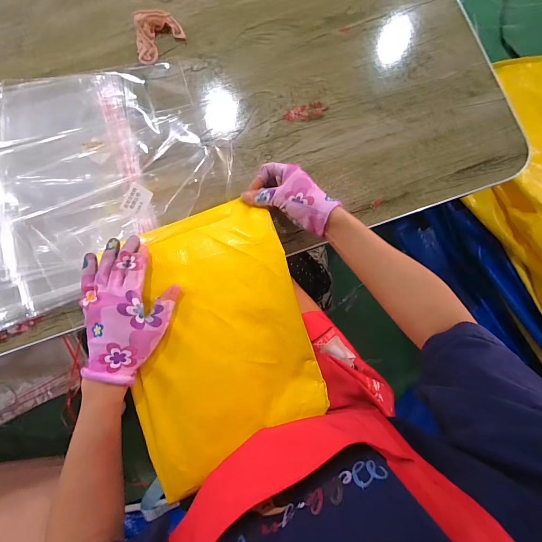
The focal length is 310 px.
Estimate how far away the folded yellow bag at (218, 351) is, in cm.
39.2
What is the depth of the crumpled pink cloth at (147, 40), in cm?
50.4
